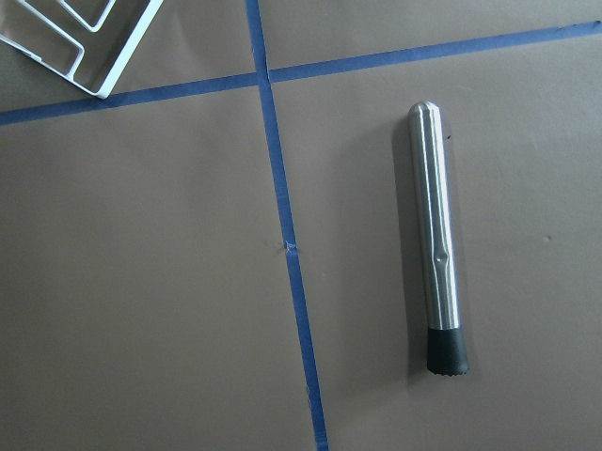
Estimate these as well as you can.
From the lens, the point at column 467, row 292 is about 0.354 meters away.
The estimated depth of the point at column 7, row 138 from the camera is 0.334 meters.
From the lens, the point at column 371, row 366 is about 0.355 meters away.
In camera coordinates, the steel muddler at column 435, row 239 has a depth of 0.339 meters.
